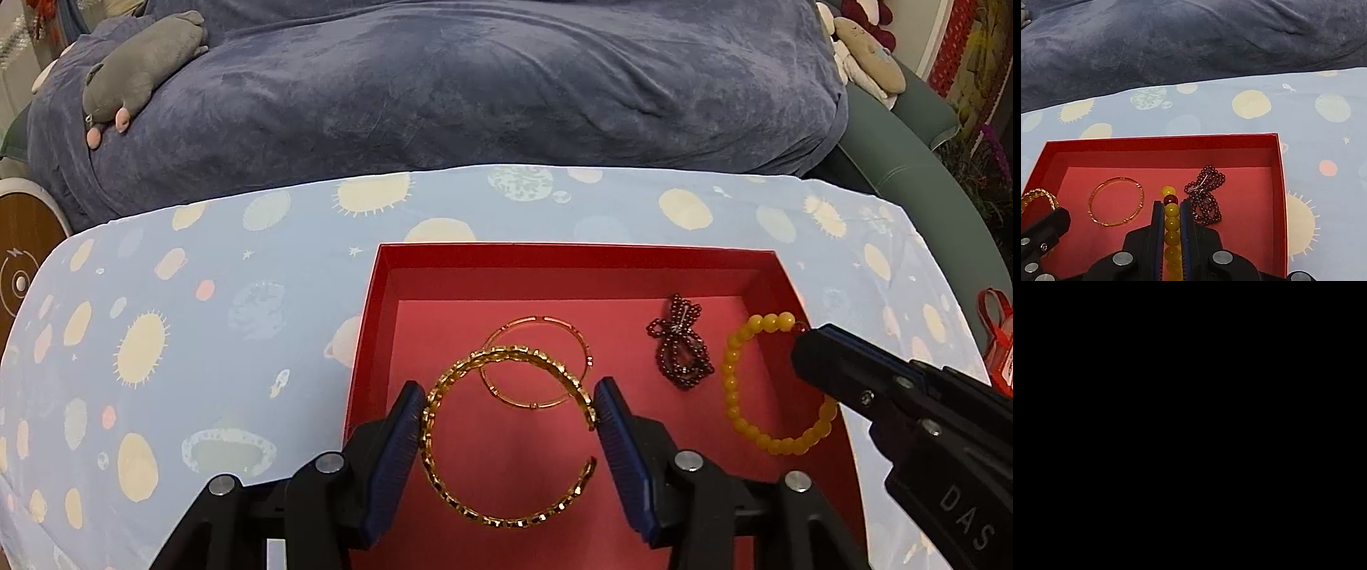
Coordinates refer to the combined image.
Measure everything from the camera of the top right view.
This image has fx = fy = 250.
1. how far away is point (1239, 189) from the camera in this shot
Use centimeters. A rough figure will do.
Somewhere near 23 centimeters.
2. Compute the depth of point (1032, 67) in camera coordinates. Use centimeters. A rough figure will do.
About 74 centimeters.
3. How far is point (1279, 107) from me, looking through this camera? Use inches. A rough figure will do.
I'd estimate 11 inches.
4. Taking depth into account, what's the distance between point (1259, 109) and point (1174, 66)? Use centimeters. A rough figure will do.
It comes to 51 centimeters.
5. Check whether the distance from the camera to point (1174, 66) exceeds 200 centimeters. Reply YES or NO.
NO
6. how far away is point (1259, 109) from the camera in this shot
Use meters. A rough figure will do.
Around 0.29 meters.
